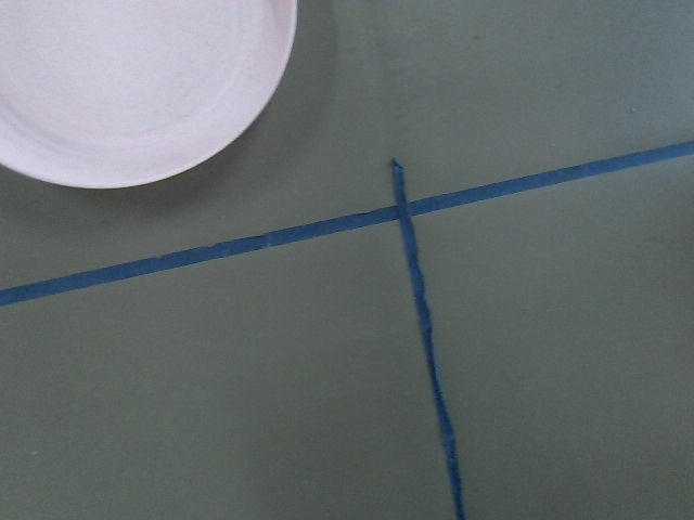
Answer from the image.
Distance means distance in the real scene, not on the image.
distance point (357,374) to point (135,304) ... 15.6 cm.
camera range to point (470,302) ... 36.0 cm.
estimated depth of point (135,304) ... 33.3 cm.
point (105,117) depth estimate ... 32.5 cm.
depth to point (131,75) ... 32.7 cm.
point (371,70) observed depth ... 35.2 cm.
